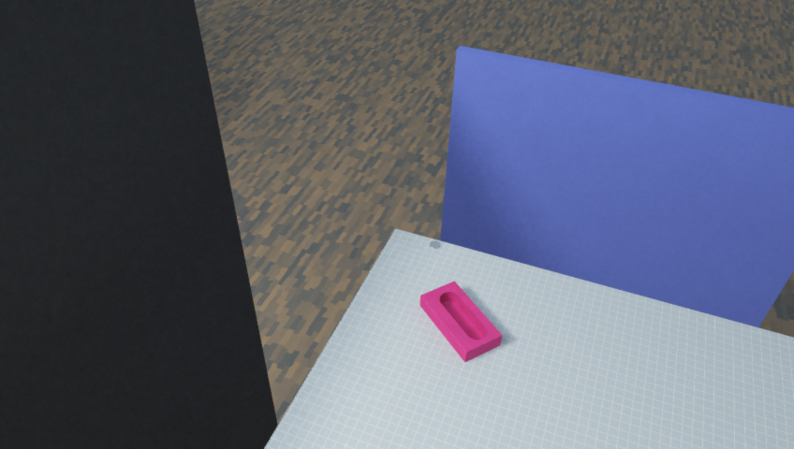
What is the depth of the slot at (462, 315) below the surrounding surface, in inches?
About 0.8 inches.
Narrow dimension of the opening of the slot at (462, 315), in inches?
About 1.2 inches.
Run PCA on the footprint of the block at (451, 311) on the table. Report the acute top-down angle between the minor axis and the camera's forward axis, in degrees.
About 60 deg.
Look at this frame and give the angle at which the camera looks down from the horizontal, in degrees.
About 41 deg.
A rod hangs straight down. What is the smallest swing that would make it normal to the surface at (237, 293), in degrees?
About 90 deg.
